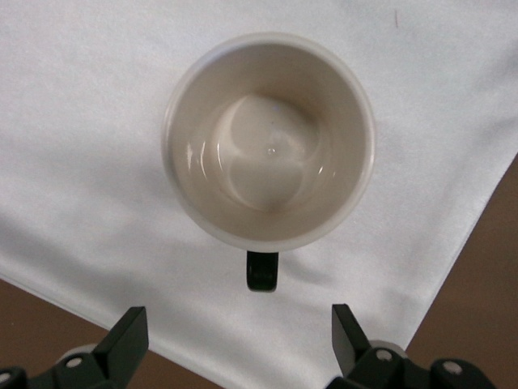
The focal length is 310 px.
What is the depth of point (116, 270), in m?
0.23
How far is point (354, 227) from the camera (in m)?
0.22
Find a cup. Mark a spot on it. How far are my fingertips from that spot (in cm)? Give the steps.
Where the fingertips would meet: pixel (240, 309), depth ≈ 16.4 cm
Cup: pixel (269, 139), depth ≈ 21.4 cm
Forward = object depth - fingertip depth = 21.4 - 16.4 = 5.0 cm
Right of the fingertips ≈ 1.6 cm
Down from the fingertips ≈ -9.8 cm
Distance = √(forward² + right² + down²) = √(5.0² + 1.6² + (-9.8)²) = 11.1 cm
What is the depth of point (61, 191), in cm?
22.6
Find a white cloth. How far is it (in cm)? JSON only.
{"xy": [98, 237], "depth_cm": 22.7}
